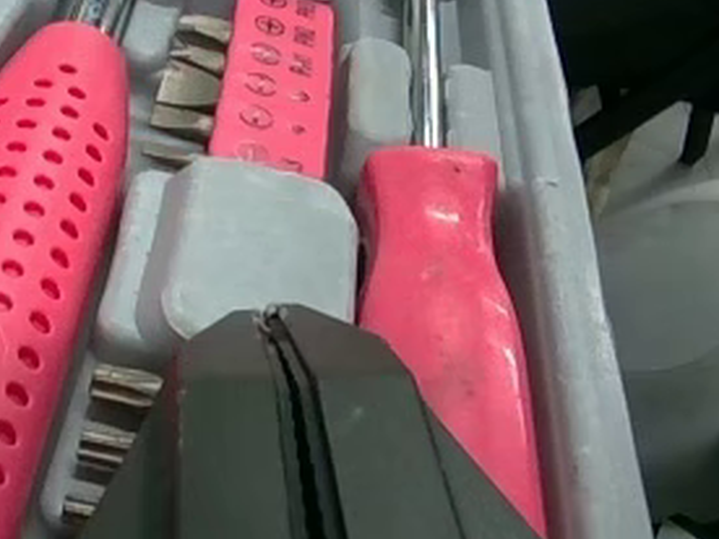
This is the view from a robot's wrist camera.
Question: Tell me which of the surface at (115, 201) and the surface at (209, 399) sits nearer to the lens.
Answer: surface at (209, 399)

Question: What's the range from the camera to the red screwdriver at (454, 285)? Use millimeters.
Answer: 119

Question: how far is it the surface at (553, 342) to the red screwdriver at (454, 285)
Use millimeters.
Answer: 16

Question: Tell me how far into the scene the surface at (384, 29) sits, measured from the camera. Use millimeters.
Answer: 173

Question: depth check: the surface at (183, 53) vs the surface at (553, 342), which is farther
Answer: surface at (183, 53)

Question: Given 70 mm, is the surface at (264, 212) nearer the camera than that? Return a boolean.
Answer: False

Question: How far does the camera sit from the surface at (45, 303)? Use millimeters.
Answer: 103

